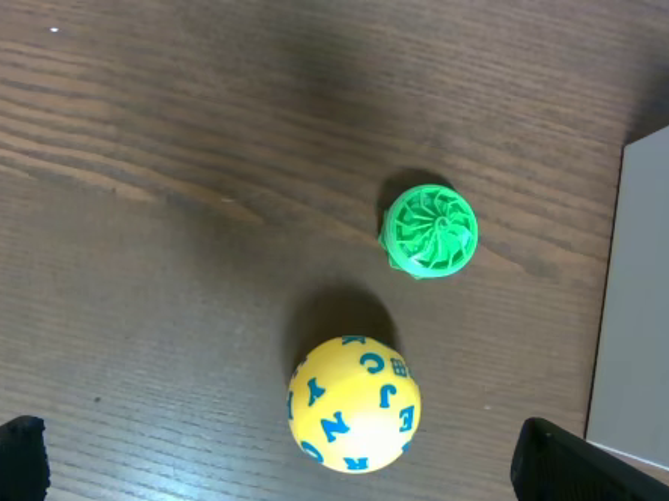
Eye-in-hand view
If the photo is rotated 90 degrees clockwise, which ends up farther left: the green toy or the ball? the ball
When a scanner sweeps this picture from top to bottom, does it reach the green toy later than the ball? no
